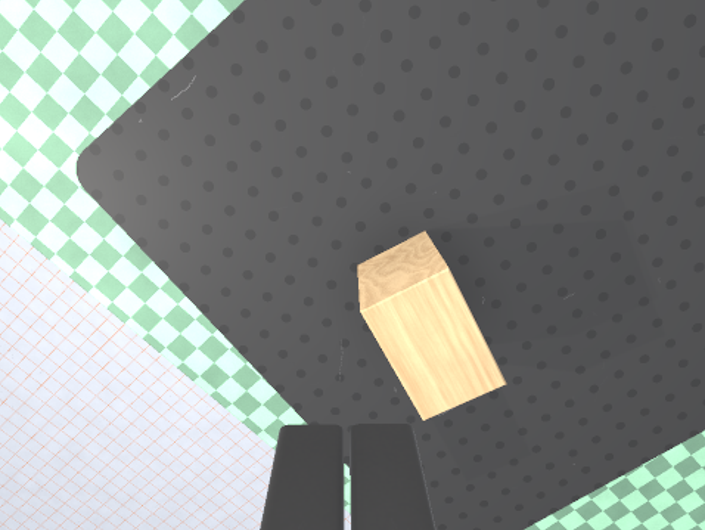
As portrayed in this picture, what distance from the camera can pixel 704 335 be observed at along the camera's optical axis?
0.33 meters

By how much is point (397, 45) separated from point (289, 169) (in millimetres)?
95

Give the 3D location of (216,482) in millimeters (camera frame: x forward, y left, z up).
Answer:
(1534, 450, -714)

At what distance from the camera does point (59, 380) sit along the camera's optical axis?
140.8 centimetres

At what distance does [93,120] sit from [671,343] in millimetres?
408

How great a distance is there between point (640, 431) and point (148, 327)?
0.37 m

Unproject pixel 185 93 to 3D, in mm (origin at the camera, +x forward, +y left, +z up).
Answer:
(273, 100, 102)

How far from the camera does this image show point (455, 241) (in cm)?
30.4

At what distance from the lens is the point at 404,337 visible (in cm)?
24.1

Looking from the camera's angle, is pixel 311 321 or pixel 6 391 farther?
pixel 6 391

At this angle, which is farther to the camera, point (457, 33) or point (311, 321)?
point (311, 321)

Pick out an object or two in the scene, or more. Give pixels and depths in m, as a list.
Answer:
- block [425, 327]: 0.240 m

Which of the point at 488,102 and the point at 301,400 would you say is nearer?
the point at 488,102

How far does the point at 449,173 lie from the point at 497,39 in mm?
79

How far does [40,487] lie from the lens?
1.54m

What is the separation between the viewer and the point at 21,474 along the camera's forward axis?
1.52 meters

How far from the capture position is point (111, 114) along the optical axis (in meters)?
0.28

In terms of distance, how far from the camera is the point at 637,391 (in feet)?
1.12
